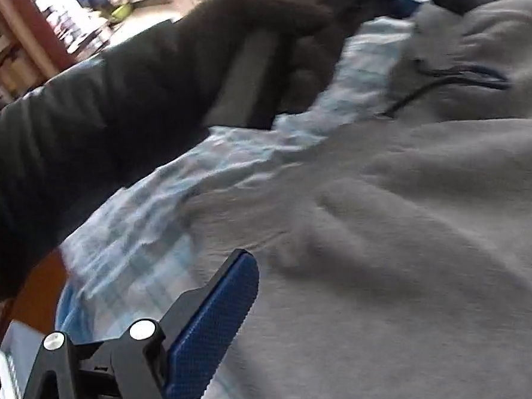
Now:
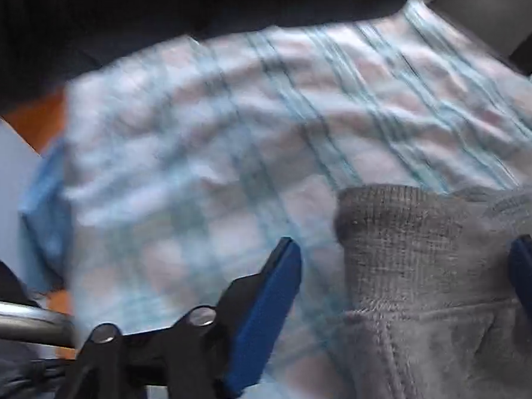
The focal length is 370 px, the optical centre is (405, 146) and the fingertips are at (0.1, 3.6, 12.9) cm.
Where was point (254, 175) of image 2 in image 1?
[166, 231]
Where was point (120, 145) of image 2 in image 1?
[100, 253]
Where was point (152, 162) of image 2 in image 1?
[118, 251]
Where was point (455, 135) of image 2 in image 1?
[269, 161]
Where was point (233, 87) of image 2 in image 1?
[150, 193]
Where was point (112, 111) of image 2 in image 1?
[90, 238]
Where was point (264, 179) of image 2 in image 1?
[173, 231]
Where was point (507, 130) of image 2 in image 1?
[302, 143]
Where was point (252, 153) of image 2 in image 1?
[164, 221]
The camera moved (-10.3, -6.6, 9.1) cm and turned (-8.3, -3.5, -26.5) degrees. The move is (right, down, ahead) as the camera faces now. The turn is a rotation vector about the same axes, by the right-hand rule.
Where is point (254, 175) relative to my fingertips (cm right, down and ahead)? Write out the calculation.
Match in image 1: (166, 231)
Lens distortion: too large to triangulate
Estimated depth ~ 15.9 cm
Right of the camera ~ -6.9 cm
Down from the camera ~ 1.3 cm
Offset = (right, down, depth) - fingertips = (-6.9, 1.3, 15.9) - (0.1, 3.6, 12.9) = (-7.0, -2.3, 3.0) cm
Would the fingertips close on that exact spot? no
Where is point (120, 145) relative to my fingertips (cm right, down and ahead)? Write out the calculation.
Match in image 1: (100, 253)
Lens distortion: too large to triangulate
Estimated depth ~ 15.8 cm
Right of the camera ~ -15.6 cm
Down from the camera ~ 0.0 cm
Offset = (right, down, depth) - fingertips = (-15.6, 0.0, 15.8) - (0.1, 3.6, 12.9) = (-15.7, -3.6, 2.9) cm
Would the fingertips close on that exact spot? no
